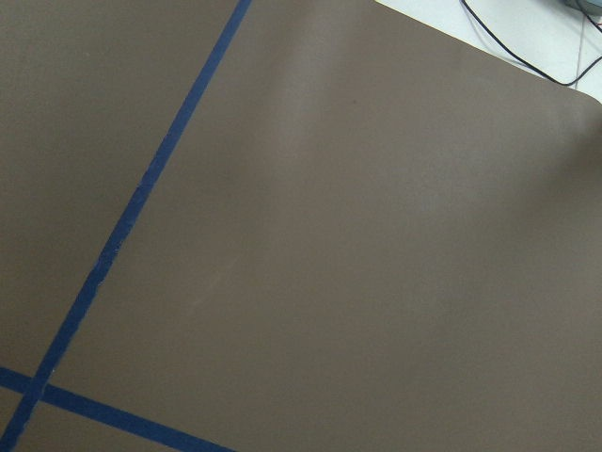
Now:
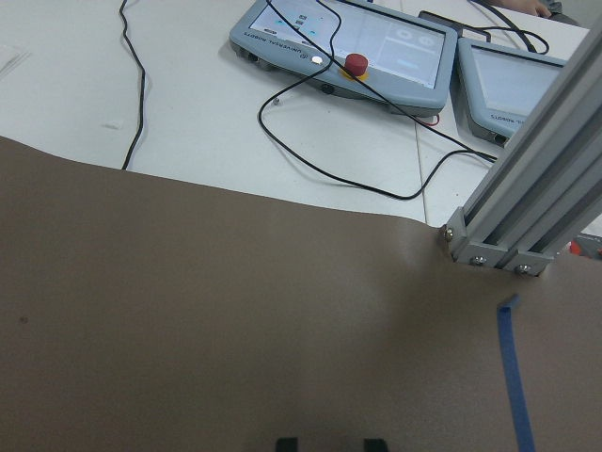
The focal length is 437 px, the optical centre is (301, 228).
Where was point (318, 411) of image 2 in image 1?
[513, 197]
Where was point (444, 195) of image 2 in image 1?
[592, 90]
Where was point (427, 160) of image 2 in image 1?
[586, 56]
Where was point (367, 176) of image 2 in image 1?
[534, 58]
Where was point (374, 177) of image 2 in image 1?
[540, 60]
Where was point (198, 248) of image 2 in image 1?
[448, 81]
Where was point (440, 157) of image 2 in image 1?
[597, 56]
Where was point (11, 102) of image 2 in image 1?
out of view
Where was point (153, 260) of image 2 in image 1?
[421, 82]
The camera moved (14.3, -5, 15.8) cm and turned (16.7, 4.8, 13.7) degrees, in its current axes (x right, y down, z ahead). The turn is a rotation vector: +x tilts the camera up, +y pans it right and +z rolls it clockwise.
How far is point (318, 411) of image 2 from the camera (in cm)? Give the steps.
Same point in image 1: (513, 197)
Lens distortion: small
Without the rotation = (513, 197) rotated by (-16.7, -4.8, -13.7) degrees = (473, 279)
Parallax in x = 473 - 318 = 155 px
Pixels from centre = 473 - 301 = 172 px
Depth = (focal length · move right - pixels from centre · move ahead) / parallax = (437 · 14.3 - 172 · 15.8) / 155 = (6249.1 - 2717.6) / 155 = 3531.5 / 155 = 22.8 cm
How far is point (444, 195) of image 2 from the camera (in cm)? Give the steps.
Same point in image 1: (592, 90)
Lens distortion: small
Without the rotation = (592, 90) rotated by (-16.7, -4.8, -13.7) degrees = (504, 171)
Parallax in x = 504 - 444 = 60 px
Pixels from centre = 504 - 301 = 203 px
Depth = (focal length · move right - pixels from centre · move ahead) / parallax = (437 · 14.3 - 203 · 15.8) / 60 = (6249.1 - 3207.4) / 60 = 3041.7 / 60 = 50.7 cm
